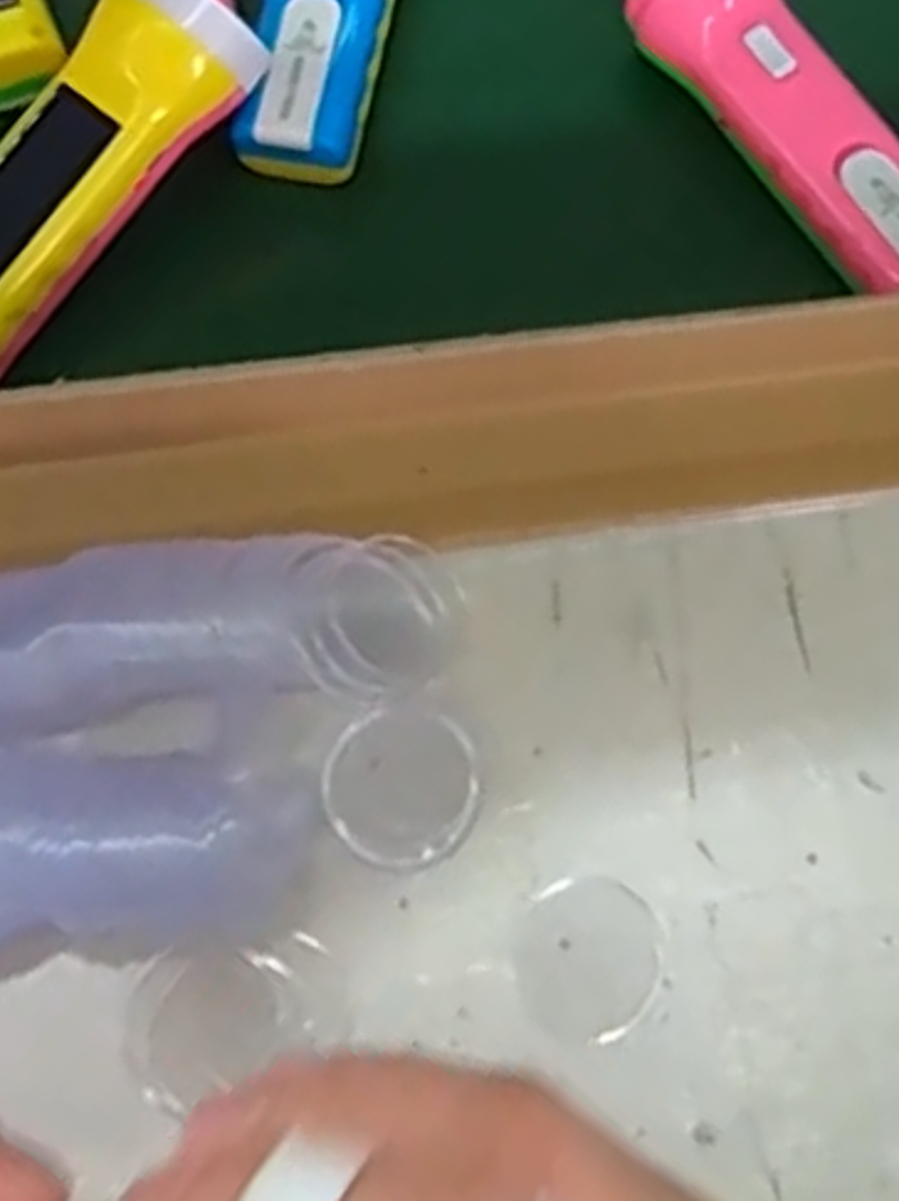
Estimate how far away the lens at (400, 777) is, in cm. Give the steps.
Opposite edges: (400, 705), (400, 871)
Physical span ≈ 4.9 cm
Span in the image = 871 − 705 = 166 px
Focal length ≈ 1400 px
Depth = focal length × physical span ÷ span in the image = 1400 × 4.9 ÷ 166 = 41.3 cm
